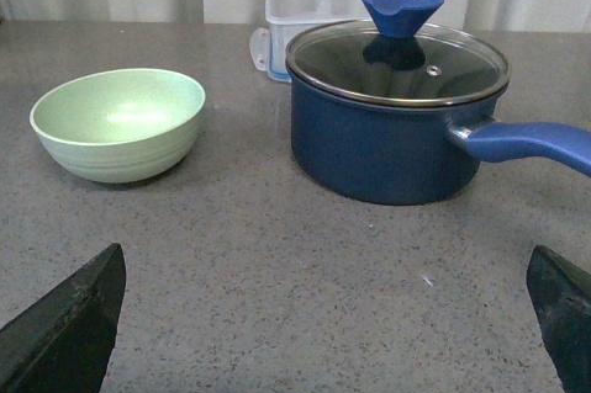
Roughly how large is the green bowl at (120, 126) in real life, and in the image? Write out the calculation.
Physical size ≈ 12.3 cm
Opposite edges: (32, 126), (200, 126)
Size in pixels = 200 - 32 = 168 px
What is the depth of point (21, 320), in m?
0.075
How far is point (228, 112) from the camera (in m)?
0.490
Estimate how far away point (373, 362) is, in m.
0.248
